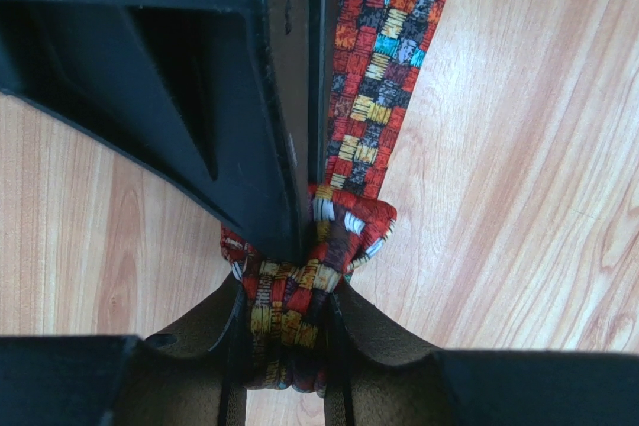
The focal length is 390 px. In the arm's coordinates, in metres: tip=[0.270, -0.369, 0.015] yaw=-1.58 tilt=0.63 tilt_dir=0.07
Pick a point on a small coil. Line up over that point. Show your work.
Small coil: at (299, 293)
Spot straight below the gripper: (289, 265)
Gap right in the image ≈ 0.005 m
Gap up in the image ≈ 0.008 m, ignoring height (the point only appears below the landing spot because of the viewpoint)
Image right, in the arm's axes = (cos(yaw), sin(yaw)) = (cos(-1.58), sin(-1.58)) = (-0.009, -1.000)
Image up, in the arm's axes = (-sin(yaw), cos(yaw)) = (1.000, -0.009)
Move = gap right × image right + gap up × image up = 0.005 × (-0.009, -1.000) + 0.008 × (1.000, -0.009) = (0.008, -0.005) m
Goal = tip + move = (0.270, -0.369) + (0.008, -0.005) = (0.278, -0.374) m
Distance to move = √(0.008² + (-0.005)²) = 0.009 m
Lined up to begin with (within 0.02 m)? 0.009 < 0.02, so yes
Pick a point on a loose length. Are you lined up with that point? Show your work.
Loose length: at (370, 80)
Spot straight below the gripper: (289, 265)
Gap right in the image ≈ 0.024 m
Gap up in the image ≈ 0.066 m
Image right, in the arm's axes = (cos(yaw), sin(yaw)) = (cos(-1.58), sin(-1.58)) = (-0.009, -1.000)
Image up, in the arm's axes = (-sin(yaw), cos(yaw)) = (1.000, -0.009)
Move = gap right × image right + gap up × image up = 0.024 × (-0.009, -1.000) + 0.066 × (1.000, -0.009) = (0.066, -0.025) m
Goal = tip + move = (0.270, -0.369) + (0.066, -0.025) = (0.336, -0.394) m
Distance to move = √(0.066² + (-0.025)²) = 0.071 m
Lined up (within 0.02 m)? 0.071 ≥ 0.02, so no
